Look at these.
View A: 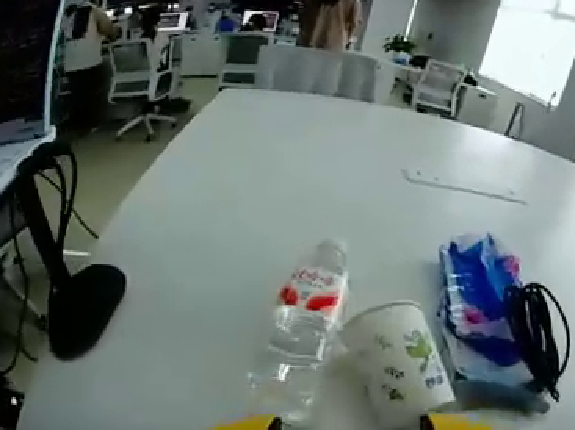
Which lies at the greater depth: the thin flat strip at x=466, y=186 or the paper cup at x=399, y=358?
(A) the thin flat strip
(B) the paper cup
A

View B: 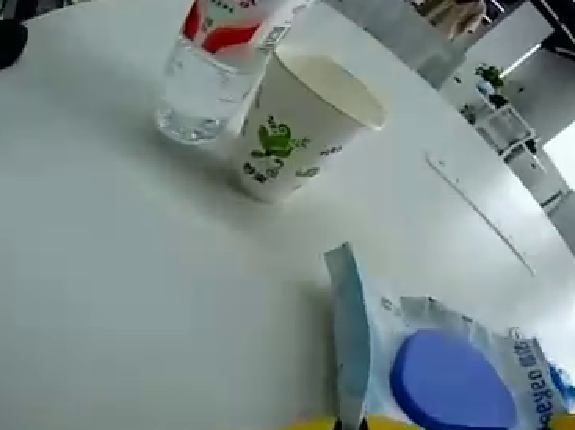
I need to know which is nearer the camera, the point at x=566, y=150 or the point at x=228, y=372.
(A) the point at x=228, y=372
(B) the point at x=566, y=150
A

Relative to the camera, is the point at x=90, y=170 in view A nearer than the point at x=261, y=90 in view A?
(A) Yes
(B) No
B

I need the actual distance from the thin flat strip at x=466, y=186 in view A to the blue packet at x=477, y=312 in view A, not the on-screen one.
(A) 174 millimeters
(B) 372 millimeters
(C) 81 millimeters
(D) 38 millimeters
B

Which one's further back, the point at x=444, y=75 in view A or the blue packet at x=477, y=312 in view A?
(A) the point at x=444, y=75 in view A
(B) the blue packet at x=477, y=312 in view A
A

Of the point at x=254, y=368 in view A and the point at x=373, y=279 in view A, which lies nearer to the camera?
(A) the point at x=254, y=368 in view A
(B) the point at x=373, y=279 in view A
A

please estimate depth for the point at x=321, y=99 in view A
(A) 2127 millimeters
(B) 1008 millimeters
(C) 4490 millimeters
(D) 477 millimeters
B

